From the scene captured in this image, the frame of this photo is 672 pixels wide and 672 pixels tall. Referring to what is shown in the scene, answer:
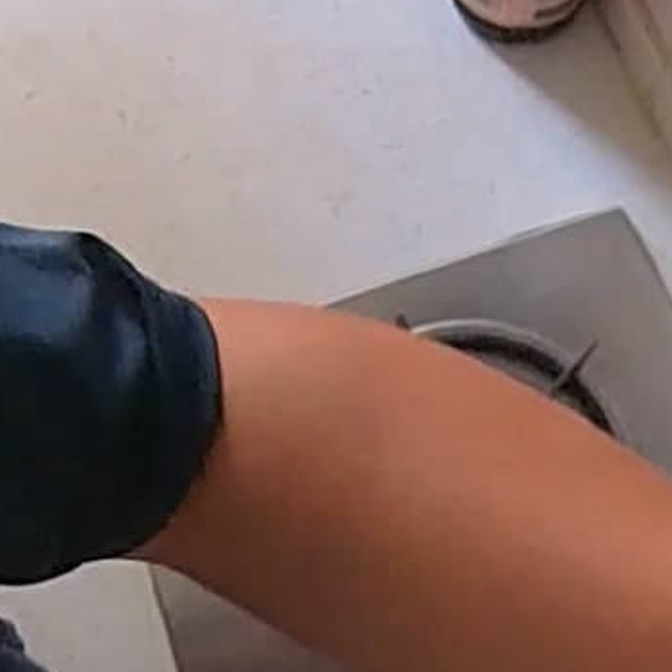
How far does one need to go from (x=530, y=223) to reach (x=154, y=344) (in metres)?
0.57

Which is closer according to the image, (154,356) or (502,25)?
(154,356)

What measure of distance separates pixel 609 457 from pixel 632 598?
0.04 metres

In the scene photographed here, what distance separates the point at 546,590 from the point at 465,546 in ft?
0.07

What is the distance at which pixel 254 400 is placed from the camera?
0.33 metres

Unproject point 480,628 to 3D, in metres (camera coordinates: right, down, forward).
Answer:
(0.037, 0.074, 0.307)

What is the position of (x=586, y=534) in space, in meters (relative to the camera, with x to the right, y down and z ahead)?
(0.063, 0.049, 0.300)

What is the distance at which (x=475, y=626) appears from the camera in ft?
1.01

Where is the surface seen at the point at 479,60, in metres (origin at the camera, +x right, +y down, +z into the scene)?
(0.112, -0.215, 0.921)

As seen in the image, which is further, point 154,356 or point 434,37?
point 434,37

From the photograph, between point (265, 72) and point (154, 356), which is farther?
point (265, 72)

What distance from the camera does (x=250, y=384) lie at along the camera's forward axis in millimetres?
335

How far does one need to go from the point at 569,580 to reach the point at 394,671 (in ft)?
0.20

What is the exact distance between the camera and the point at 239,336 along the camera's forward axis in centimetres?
34.5

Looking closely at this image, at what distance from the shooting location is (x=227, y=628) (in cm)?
111.8

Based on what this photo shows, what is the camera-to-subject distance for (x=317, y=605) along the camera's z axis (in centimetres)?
33.4

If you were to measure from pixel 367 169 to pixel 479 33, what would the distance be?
151 mm

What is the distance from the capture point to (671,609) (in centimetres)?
28.6

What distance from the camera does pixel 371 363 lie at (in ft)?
1.09

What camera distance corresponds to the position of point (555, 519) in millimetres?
303

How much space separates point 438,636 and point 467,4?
679 millimetres
